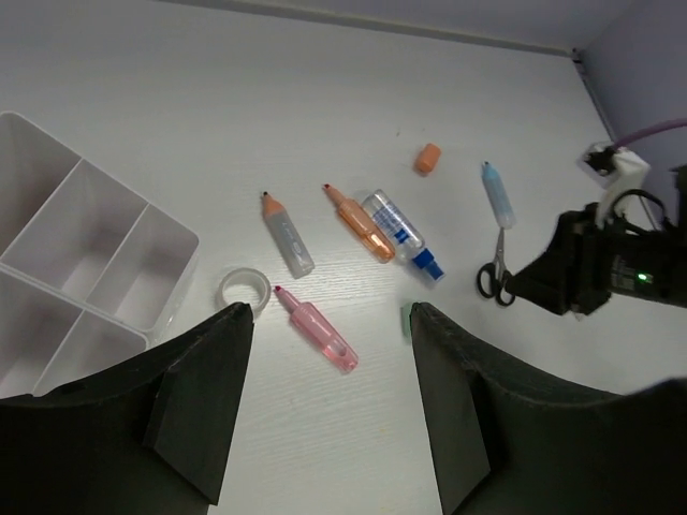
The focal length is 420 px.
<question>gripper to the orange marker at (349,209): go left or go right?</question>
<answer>Confirmed: right.</answer>
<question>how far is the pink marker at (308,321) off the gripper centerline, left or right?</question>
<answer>3.2 cm to the left, more or less.</answer>
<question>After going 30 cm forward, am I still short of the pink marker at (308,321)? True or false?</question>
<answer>False</answer>
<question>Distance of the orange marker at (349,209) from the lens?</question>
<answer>It's roughly 49.3 cm from the lens.</answer>
